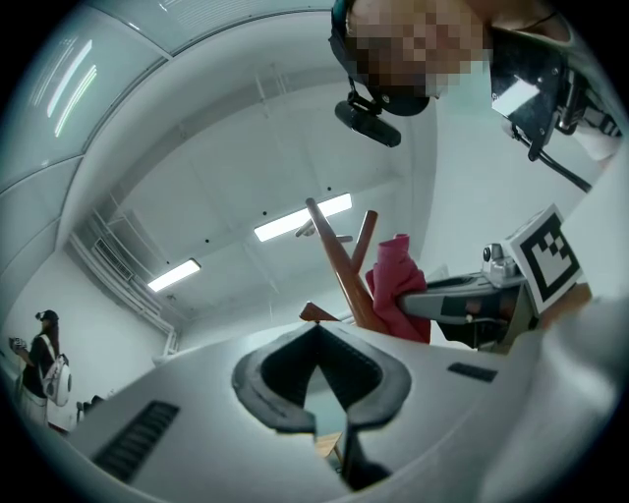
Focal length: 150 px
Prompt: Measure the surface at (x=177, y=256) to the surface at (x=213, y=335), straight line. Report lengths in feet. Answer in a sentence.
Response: A straight line from the surface at (x=177, y=256) to the surface at (x=213, y=335) would be 5.3 feet long.

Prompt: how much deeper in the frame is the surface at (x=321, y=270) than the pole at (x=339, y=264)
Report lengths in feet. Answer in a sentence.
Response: The depth offset of the surface at (x=321, y=270) relative to the pole at (x=339, y=264) is 8.1 feet.

